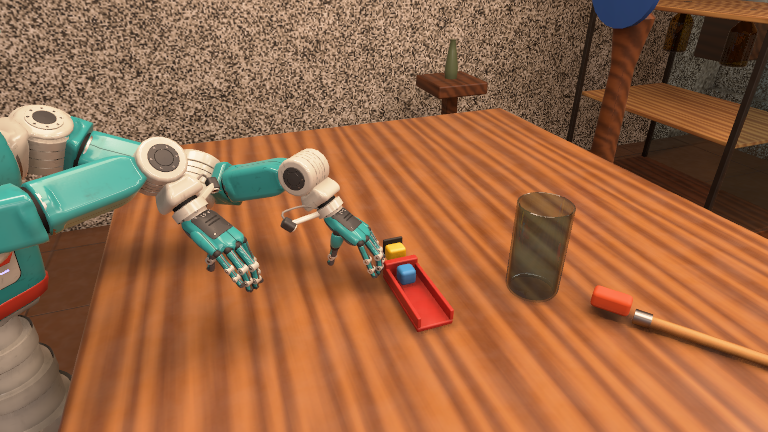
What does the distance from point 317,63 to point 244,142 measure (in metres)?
1.26

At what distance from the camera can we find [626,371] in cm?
61.0

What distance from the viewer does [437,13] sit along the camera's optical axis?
256.1cm

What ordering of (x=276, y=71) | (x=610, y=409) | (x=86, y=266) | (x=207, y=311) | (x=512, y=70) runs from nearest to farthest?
(x=610, y=409) → (x=207, y=311) → (x=86, y=266) → (x=276, y=71) → (x=512, y=70)

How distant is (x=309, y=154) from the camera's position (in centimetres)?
70.8

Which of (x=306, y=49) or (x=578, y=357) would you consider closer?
(x=578, y=357)

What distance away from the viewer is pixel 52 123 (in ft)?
2.29

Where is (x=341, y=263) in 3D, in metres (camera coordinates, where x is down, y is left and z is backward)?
(0.081, 0.072, -0.821)

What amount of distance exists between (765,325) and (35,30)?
100.54 inches

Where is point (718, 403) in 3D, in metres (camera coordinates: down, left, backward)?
(0.220, -0.393, -0.567)

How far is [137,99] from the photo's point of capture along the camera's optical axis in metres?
2.25

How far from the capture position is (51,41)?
80.09 inches

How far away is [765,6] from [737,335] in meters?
2.04

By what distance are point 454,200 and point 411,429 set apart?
57.3 centimetres

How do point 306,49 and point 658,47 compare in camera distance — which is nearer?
point 306,49

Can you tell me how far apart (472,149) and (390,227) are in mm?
471

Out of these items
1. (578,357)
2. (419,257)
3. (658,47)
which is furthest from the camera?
(658,47)

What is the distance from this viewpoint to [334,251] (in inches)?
29.17

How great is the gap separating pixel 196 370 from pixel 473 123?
112.1cm

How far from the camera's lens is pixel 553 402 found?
0.57 meters

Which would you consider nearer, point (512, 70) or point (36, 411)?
point (36, 411)

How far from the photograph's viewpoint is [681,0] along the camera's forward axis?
7.430ft

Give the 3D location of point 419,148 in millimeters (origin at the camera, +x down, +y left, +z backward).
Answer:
(-182, -96, -1298)
